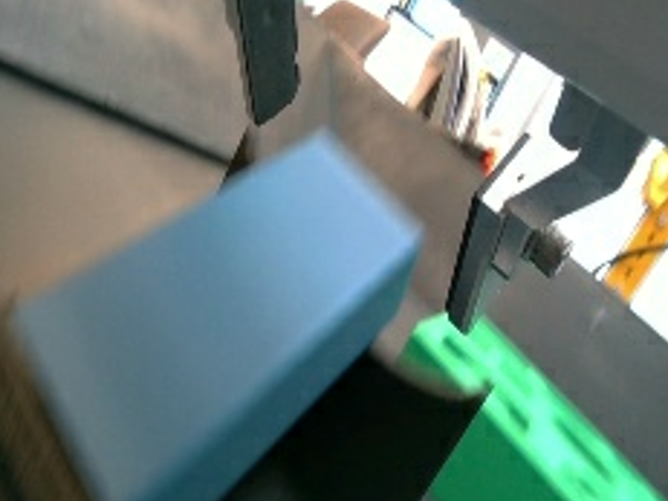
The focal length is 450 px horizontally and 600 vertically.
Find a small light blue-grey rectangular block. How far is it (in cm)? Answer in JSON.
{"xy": [166, 369], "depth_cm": 10.0}
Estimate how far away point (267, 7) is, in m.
0.143
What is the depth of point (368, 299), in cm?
13.4
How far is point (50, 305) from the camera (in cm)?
10.3
